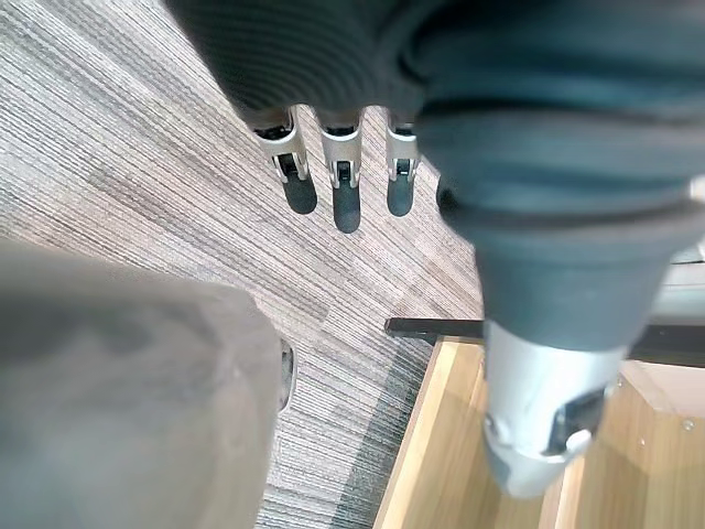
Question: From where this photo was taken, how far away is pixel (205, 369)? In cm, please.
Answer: 9.3 centimetres

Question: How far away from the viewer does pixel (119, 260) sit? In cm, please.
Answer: 31.5 centimetres

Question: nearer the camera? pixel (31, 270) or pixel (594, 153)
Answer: pixel (594, 153)

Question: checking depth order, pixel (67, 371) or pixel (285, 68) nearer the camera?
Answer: pixel (285, 68)

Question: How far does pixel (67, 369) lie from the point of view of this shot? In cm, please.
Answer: 9.9 centimetres

